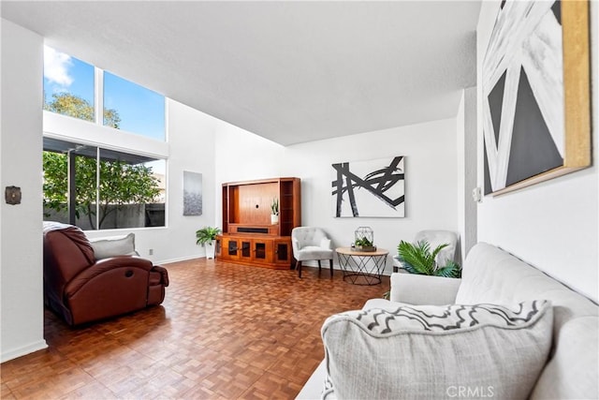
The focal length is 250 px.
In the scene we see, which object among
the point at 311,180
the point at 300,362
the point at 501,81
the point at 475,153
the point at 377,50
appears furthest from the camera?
the point at 311,180

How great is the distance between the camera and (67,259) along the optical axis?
231cm

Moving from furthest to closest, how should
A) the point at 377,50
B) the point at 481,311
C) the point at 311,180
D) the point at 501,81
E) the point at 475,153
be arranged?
the point at 311,180, the point at 475,153, the point at 377,50, the point at 501,81, the point at 481,311

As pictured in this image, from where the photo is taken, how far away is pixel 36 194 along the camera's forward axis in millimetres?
2045

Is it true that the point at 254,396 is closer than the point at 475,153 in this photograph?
Yes

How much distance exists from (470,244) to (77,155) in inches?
239

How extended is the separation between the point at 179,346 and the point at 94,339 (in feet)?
2.56

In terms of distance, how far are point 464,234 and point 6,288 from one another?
414cm

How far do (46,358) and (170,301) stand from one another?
1.29 m

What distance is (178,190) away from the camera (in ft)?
19.0

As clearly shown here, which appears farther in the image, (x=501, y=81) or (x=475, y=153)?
(x=475, y=153)

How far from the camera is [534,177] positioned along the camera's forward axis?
813 millimetres

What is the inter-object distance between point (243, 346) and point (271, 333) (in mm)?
290

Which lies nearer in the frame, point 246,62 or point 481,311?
point 481,311

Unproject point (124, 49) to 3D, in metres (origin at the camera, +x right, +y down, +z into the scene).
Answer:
(-1.51, -1.30, 2.19)

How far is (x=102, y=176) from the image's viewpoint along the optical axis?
4.73m

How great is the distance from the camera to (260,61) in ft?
7.84

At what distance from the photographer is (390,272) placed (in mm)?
4316

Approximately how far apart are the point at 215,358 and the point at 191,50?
2.51 meters

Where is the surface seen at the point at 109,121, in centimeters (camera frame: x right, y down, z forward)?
(-356, -147, 475)

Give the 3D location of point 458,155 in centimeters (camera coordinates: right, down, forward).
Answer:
(222, -62, 356)

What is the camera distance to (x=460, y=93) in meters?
3.05

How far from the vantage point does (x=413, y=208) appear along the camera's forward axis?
13.6ft
